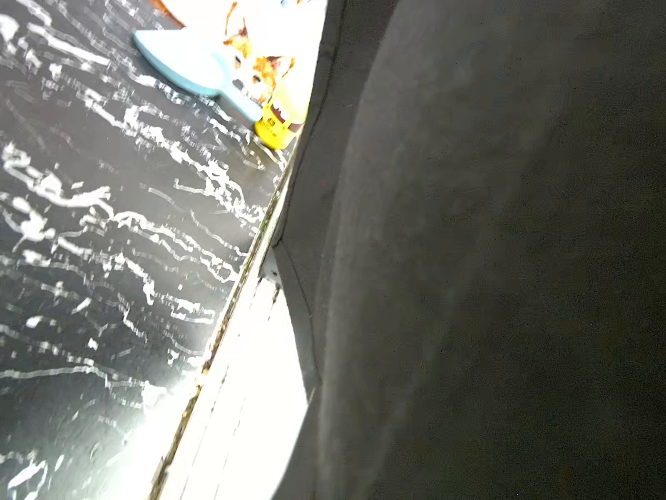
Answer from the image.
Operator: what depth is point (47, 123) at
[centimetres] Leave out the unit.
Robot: 29.1
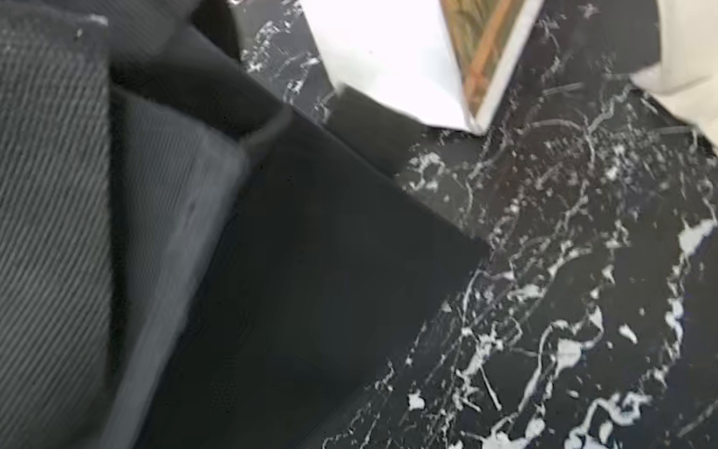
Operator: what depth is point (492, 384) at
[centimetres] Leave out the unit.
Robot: 44.9
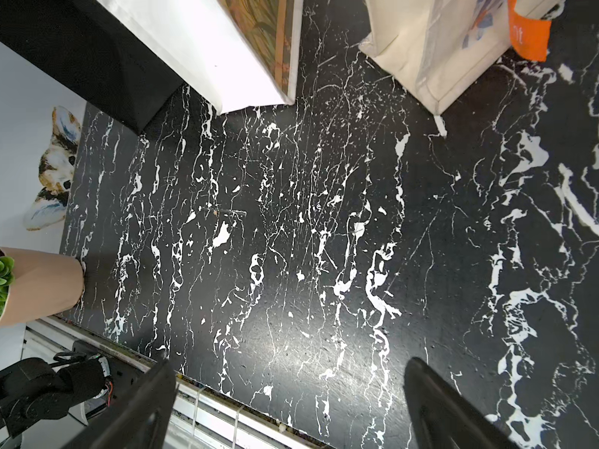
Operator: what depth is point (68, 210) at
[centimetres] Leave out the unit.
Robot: 57.5
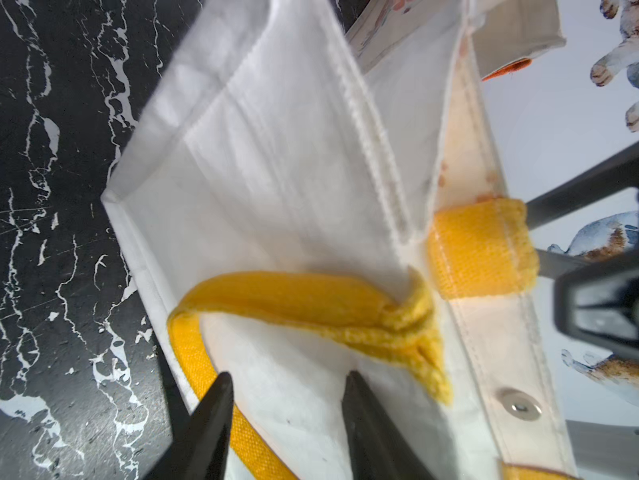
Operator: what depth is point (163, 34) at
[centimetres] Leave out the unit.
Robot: 24.5
